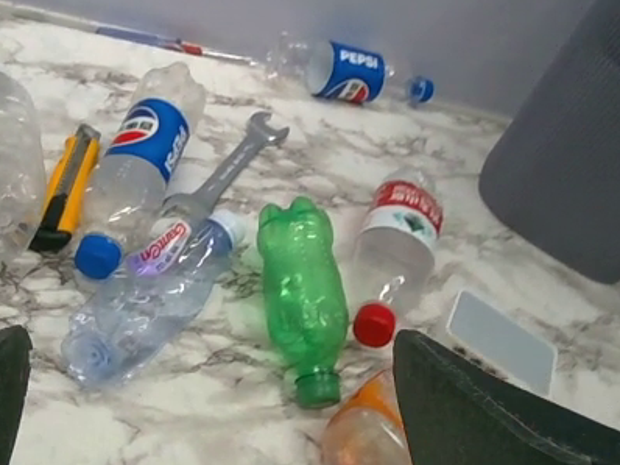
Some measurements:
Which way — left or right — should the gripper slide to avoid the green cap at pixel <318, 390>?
left
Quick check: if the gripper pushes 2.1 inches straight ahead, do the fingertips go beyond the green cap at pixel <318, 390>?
nope
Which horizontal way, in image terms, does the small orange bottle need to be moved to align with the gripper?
left
